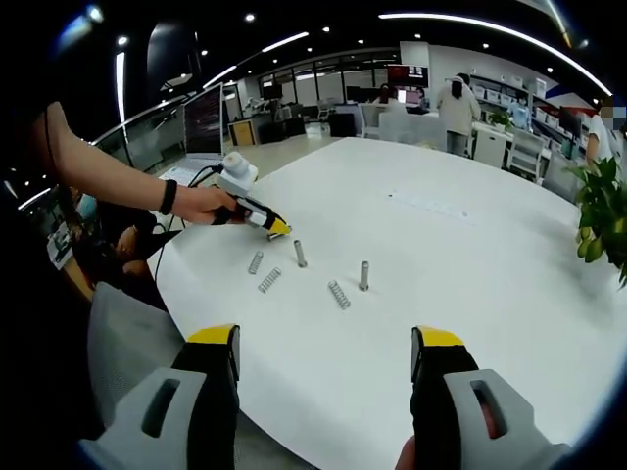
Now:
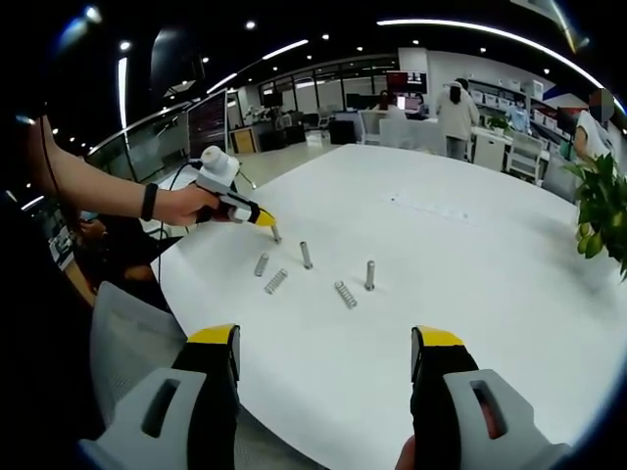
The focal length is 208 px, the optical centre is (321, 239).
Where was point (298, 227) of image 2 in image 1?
[294, 223]
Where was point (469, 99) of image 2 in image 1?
[471, 94]
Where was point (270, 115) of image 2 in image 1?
[270, 107]
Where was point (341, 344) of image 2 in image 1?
[334, 345]
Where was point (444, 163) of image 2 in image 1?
[444, 159]
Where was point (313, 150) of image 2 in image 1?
[312, 142]
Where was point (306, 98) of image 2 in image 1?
[306, 90]
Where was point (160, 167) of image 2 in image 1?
[159, 160]
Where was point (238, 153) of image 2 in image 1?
[237, 145]
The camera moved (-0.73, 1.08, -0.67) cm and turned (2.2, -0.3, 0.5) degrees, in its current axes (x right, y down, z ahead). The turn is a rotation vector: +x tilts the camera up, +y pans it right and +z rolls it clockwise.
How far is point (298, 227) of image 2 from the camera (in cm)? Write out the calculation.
In image 1: (294, 223)
Lens distortion: small
With the camera's turn undone = (294, 223) rotated by (-2.2, 0.3, -0.5) degrees = (295, 231)
Parallax in y = 231 − 227 = 4 px, too small to triangulate
Depth ≈ 50.8 cm
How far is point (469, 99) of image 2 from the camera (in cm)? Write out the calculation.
In image 1: (471, 94)
Lens distortion: too large to triangulate
Depth ≈ 148.6 cm
